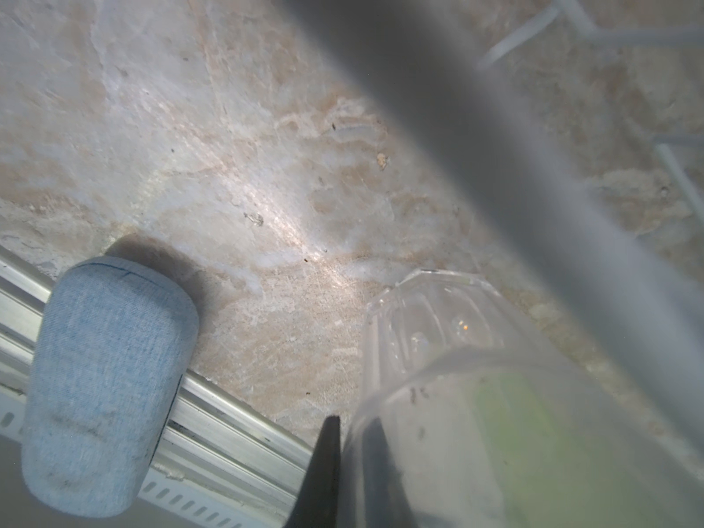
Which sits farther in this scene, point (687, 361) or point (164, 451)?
point (164, 451)

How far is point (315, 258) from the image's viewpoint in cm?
14.1

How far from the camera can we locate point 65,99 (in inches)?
4.45

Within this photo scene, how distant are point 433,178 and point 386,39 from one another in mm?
50

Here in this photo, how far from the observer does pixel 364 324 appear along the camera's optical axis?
0.157 metres

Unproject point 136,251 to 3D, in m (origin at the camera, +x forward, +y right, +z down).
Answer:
(0.140, -0.102, -0.006)

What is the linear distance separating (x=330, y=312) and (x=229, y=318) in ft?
0.175

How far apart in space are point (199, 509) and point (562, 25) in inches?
13.66

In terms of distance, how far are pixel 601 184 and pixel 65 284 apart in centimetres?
22.7

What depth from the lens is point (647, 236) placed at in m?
0.135

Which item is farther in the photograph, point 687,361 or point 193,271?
point 687,361

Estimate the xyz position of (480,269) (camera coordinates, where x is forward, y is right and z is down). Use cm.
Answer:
(14.3, 6.2, 0.3)

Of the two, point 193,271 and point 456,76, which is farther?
point 193,271

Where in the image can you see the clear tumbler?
(421,329)

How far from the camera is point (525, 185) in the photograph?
0.126m

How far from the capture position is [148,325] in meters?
0.124

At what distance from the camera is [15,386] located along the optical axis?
17.5 centimetres

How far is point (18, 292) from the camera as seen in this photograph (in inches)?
5.97
